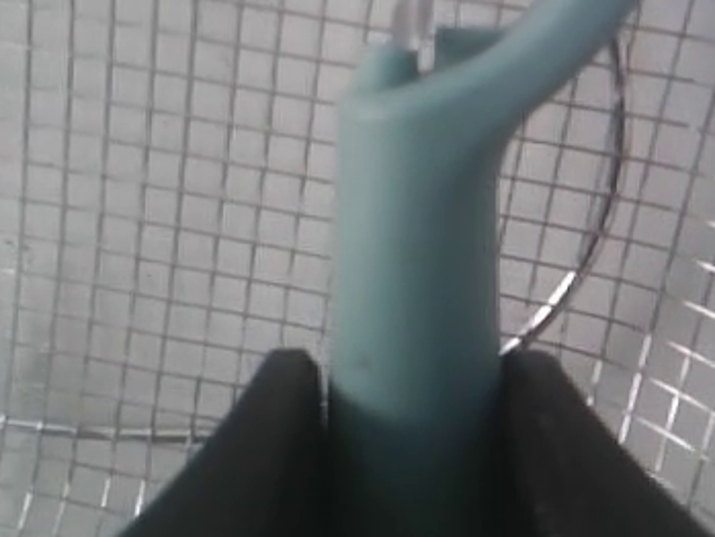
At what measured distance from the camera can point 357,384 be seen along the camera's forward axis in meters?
0.105

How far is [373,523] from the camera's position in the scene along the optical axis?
10.6 centimetres

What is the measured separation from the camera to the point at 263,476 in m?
0.091

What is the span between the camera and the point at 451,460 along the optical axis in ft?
0.342
